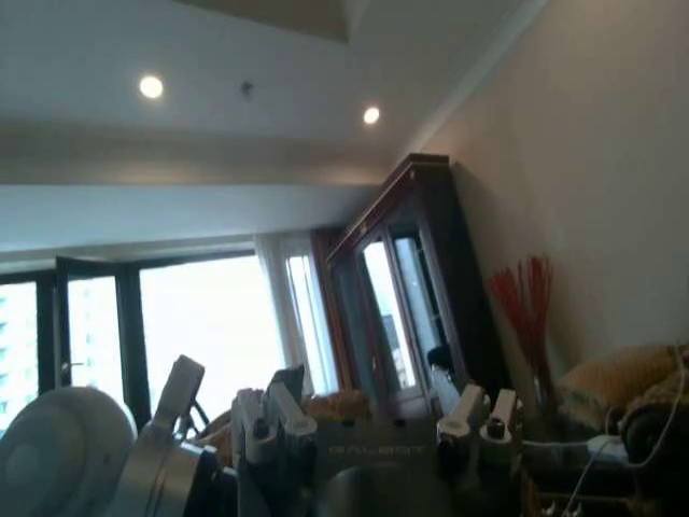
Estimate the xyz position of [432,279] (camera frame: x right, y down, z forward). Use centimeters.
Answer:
(58.6, 8.7, 247.5)

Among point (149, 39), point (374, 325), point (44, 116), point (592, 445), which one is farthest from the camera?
point (374, 325)

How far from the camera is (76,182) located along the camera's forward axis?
2.521 m

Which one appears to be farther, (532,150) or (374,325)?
(374,325)

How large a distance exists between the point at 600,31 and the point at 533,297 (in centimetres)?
115.7

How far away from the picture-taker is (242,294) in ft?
13.191

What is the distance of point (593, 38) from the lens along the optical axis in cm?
192.3

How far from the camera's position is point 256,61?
7.532 feet

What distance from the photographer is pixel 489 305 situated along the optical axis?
2.561m

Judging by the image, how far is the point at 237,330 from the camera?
12.767 ft

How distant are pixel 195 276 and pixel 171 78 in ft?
6.531

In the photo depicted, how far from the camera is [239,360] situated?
3.808 metres

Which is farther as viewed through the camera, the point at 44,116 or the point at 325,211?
the point at 325,211

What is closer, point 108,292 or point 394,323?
point 394,323

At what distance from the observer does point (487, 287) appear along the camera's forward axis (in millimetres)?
2575

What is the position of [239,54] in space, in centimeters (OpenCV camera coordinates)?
(-70.1, -99.9, 223.0)

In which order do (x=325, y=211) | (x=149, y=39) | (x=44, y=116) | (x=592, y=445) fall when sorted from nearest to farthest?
1. (x=592, y=445)
2. (x=149, y=39)
3. (x=44, y=116)
4. (x=325, y=211)

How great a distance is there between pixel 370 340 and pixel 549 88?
197.2 centimetres

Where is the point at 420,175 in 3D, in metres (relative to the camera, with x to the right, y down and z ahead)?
(0.527, -0.489, 2.597)

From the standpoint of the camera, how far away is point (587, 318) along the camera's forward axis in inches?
79.32

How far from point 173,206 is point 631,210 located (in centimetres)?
325.8

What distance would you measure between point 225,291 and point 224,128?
5.376 ft

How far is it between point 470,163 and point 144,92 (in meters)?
2.326
